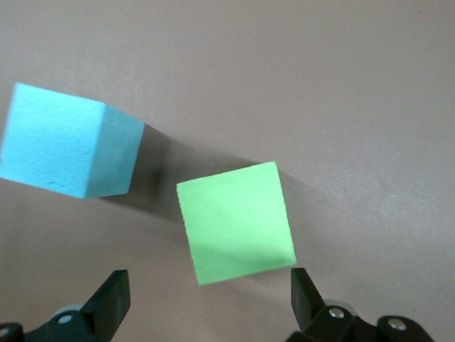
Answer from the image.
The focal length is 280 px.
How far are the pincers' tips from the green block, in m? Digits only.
0.042
